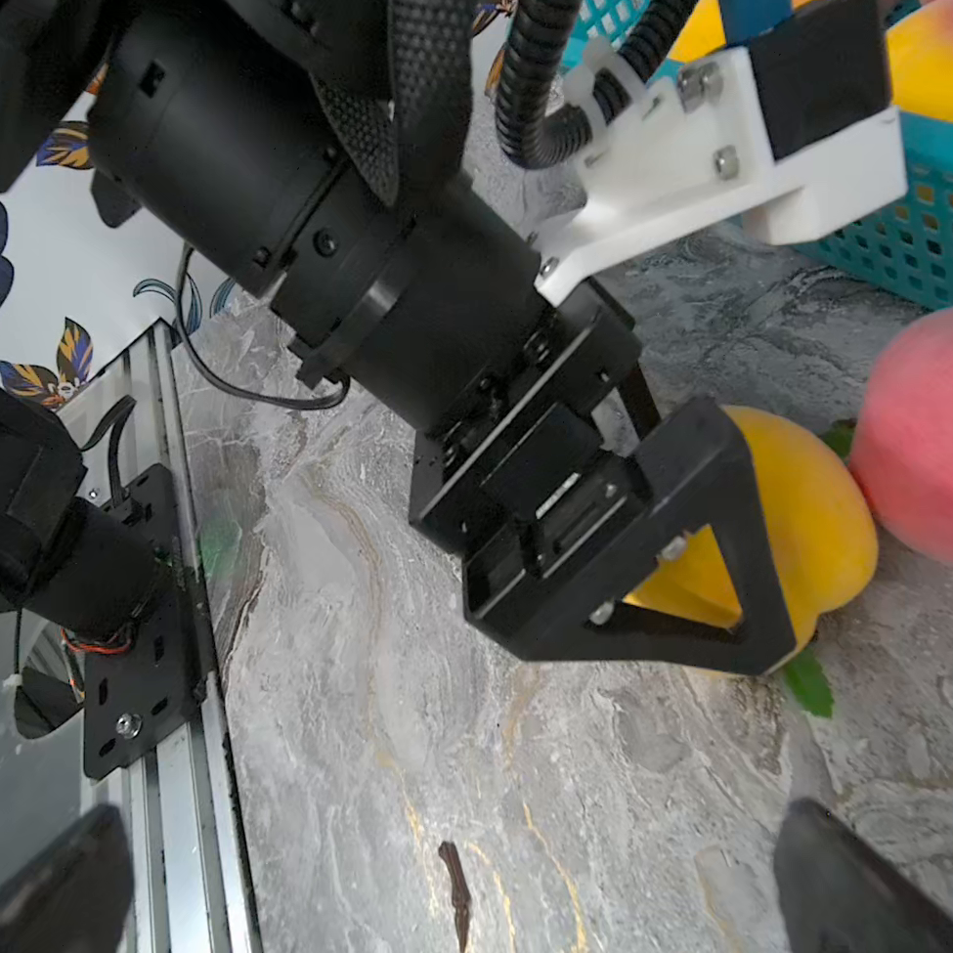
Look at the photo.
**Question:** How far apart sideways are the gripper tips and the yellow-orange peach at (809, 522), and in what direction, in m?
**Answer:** right: 0.099 m

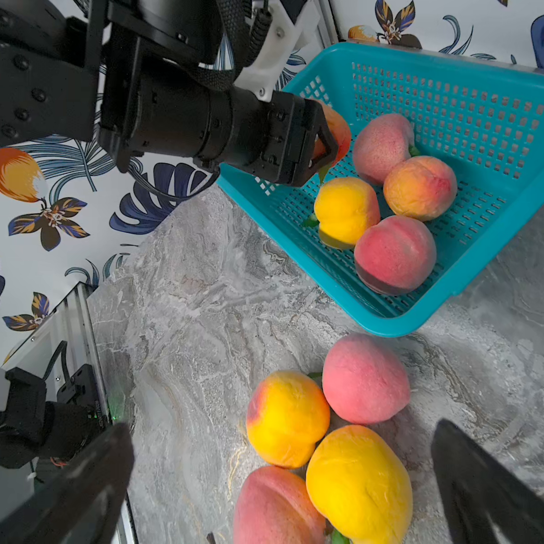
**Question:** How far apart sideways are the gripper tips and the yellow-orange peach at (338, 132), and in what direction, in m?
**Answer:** right: 0.053 m

